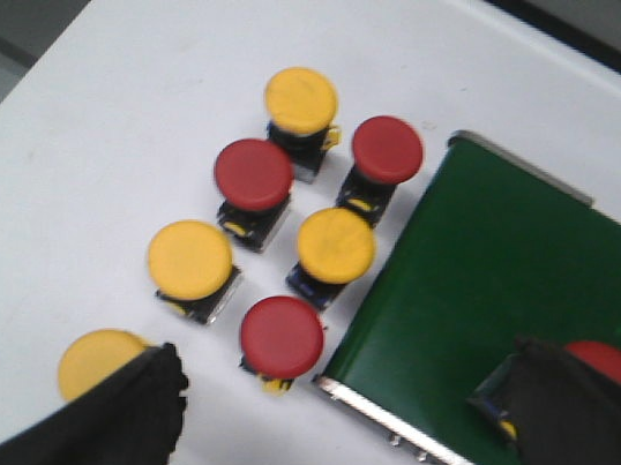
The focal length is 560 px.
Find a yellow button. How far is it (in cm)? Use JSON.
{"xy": [336, 242], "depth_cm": 26.9}
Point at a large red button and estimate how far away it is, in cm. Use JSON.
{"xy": [387, 147], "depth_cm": 28.9}
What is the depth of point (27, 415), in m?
0.300
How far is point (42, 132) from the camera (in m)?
0.345
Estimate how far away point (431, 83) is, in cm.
39.2
